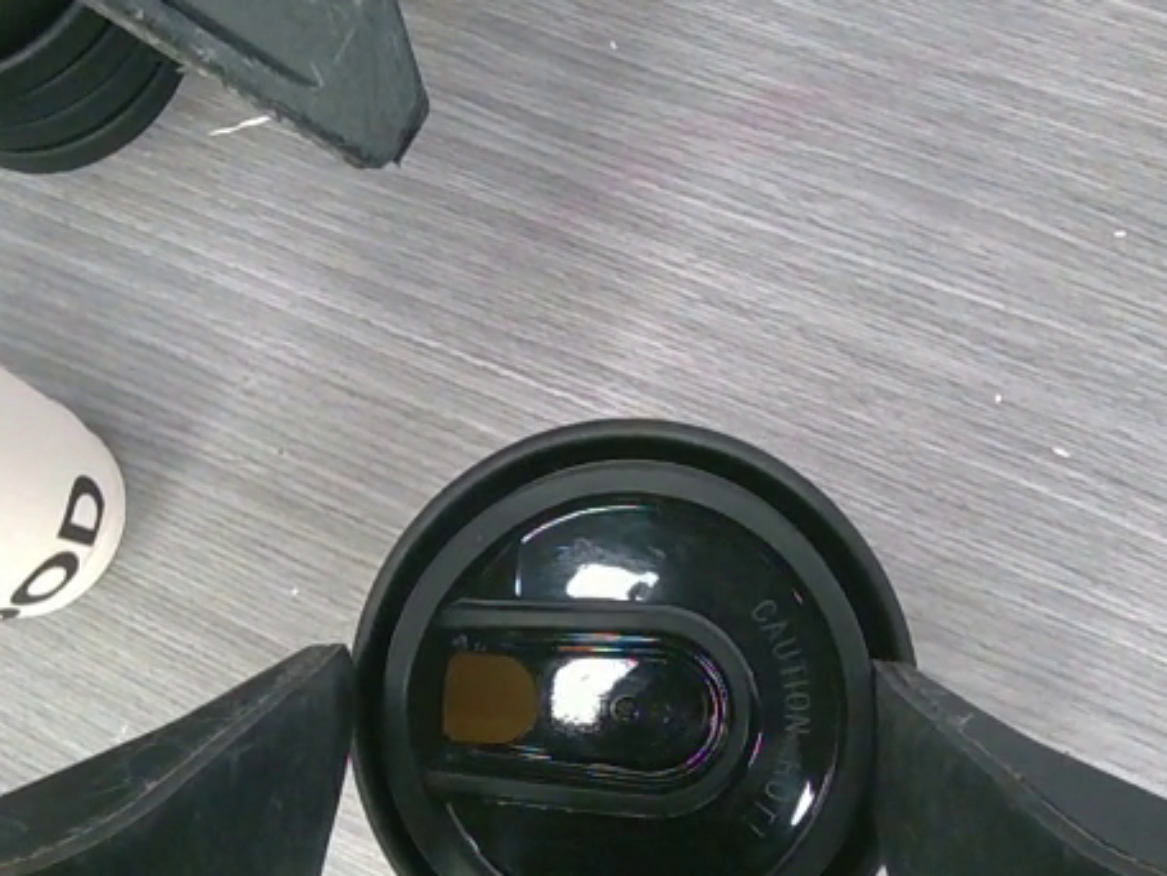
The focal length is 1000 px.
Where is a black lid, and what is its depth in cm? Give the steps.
Position in the image: (624, 634)
Edges: (362, 670), (872, 749)
Apparent size = √((872 − 362)² + (749 − 670)²) = 516 px
Physical size ≈ 7.6 cm
Distance from the camera = focal length × physical size ÷ apparent size = 1000 × 7.6 ÷ 516 = 14.7 cm
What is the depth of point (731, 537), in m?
0.148
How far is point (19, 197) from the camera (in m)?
0.308
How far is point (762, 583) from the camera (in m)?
0.146
